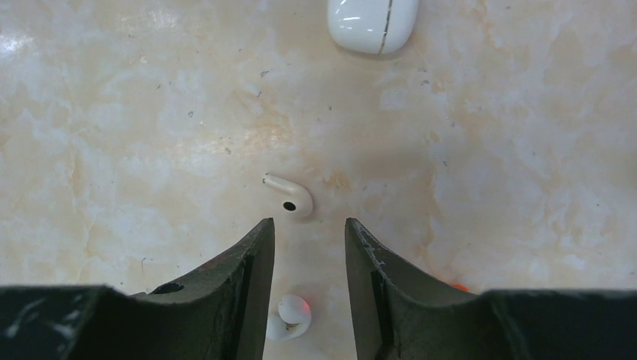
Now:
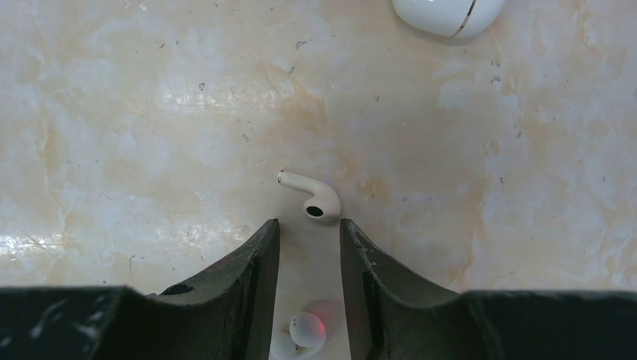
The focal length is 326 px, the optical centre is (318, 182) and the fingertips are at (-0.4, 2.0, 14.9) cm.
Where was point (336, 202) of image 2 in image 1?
[307, 196]
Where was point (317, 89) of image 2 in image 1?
[281, 106]
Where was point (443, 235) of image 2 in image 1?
[403, 216]
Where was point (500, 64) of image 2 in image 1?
[427, 70]
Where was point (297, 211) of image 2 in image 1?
[275, 207]
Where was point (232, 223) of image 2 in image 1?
[223, 222]
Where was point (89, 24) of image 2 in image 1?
[103, 77]
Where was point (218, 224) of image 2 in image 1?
[212, 225]
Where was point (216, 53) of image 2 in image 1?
[200, 88]
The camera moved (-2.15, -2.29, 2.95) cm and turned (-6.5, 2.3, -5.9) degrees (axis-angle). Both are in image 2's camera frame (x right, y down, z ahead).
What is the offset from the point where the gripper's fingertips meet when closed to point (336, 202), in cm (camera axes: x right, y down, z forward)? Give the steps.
Same point in image 1: (307, 196)
Lens distortion: small
Without the rotation = (307, 196) rotated by (6.5, -2.3, 5.9) degrees = (294, 157)
Parallax in y = 157 − 202 = -45 px
Pixels from centre = 157 − 182 = -25 px
Depth = (focal length × move down − pixels from centre × move ahead) ÷ parallax = (326 × (-2.29) − (-25) × 2.95) ÷ (-45) = (-746.54 − (-73.75)) ÷ (-45) = -672.79 ÷ (-45) = 15.0 cm
Right of the camera = (x − centre x) × depth ÷ focal length = (336 − 318) × 15.0 ÷ 326 = 0.8 cm
Down from the camera = (y − centre y) × depth ÷ focal length = (202 − 182) × 15.0 ÷ 326 = 0.9 cm
Offset = (right, down, depth) − fingertips = (0.8, 0.9, 15.0) − (-0.4, 2.0, 14.9) = (1.2, -1.1, 0.1) cm
Is that point where the fingertips would close? maybe
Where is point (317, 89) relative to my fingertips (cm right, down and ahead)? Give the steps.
Same point in image 1: (281, 106)
Lens distortion: small
Without the rotation = (281, 106) rotated by (6.5, -2.3, 5.9) degrees = (276, 61)
Parallax in x = 276 − 317 = -41 px
Pixels from centre = 276 − 318 = -42 px
Depth = (focal length × move right − pixels from centre × move ahead) ÷ parallax = (326 × (-2.15) − (-42) × 2.95) ÷ (-41) = (-700.9 − (-123.9)) ÷ (-41) = -577 ÷ (-41) = 14.1 cm
Right of the camera = (x − centre x) × depth ÷ focal length = (317 − 318) × 14.1 ÷ 326 = 0.0 cm
Down from the camera = (y − centre y) × depth ÷ focal length = (89 − 182) × 14.1 ÷ 326 = -4.0 cm
Offset = (right, down, depth) − fingertips = (0.0, -4.0, 14.1) − (-0.4, 2.0, 14.9) = (0.4, -6.0, -0.8) cm
Is that point where the fingertips would close? no
